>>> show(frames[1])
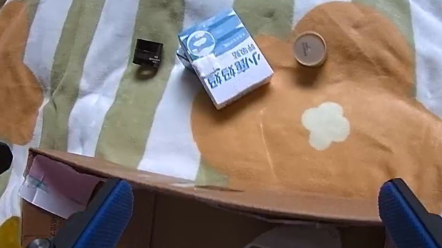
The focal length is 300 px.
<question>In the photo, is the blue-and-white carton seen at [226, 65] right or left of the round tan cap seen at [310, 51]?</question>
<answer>Left</answer>
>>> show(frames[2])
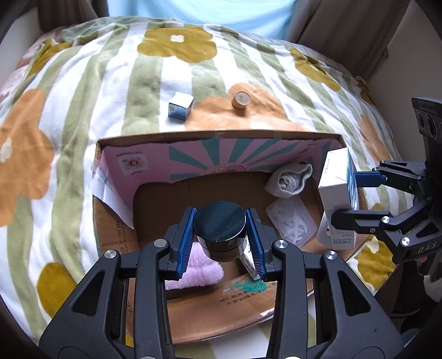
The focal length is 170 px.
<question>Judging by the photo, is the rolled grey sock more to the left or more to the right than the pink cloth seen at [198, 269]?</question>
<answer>Right</answer>
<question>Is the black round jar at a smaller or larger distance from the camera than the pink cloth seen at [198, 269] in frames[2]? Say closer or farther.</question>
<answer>Closer</answer>
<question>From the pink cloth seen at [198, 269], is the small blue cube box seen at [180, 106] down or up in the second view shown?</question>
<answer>Up</answer>
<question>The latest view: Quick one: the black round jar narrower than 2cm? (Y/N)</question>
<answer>N</answer>
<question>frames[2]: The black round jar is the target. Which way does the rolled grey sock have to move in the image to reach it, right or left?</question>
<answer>Left</answer>
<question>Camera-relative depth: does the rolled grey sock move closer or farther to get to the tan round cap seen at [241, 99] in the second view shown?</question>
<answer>Farther</answer>
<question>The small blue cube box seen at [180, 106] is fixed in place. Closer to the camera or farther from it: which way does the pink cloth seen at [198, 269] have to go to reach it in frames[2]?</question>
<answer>Farther</answer>
